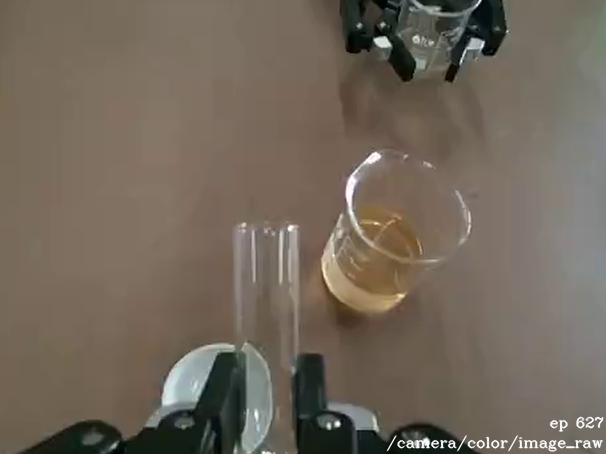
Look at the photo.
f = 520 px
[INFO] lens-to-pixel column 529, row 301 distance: 0.408 m
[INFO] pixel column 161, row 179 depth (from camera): 0.401 m
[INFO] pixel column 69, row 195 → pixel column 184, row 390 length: 0.174 m
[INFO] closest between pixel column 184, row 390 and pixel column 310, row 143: Pixel column 184, row 390
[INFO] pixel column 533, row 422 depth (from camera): 0.363 m
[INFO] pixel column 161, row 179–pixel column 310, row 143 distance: 0.129 m
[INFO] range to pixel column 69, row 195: 0.381 m
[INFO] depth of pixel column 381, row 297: 0.353 m
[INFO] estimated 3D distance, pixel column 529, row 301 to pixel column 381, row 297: 0.137 m
